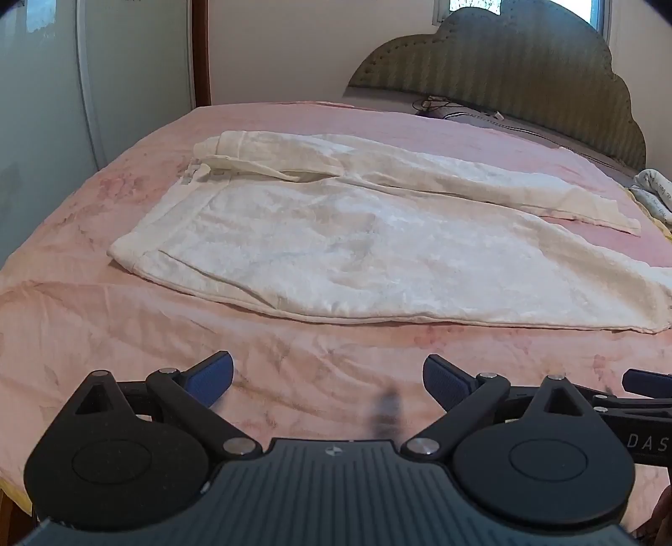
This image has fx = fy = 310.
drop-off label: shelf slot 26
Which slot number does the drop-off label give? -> The label gives slot 26.
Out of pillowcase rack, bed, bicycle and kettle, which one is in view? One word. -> Bed
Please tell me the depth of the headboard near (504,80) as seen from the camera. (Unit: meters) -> approximately 1.24 meters
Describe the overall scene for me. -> A gripper is facing a bed in a room, with a pale cloth laid out across the pink covering. A scalloped headboard stands at the far end under a window, and there are glossy pale panels on the left.
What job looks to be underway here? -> It looks like a cream cloth is being folded or spread out on a bed.
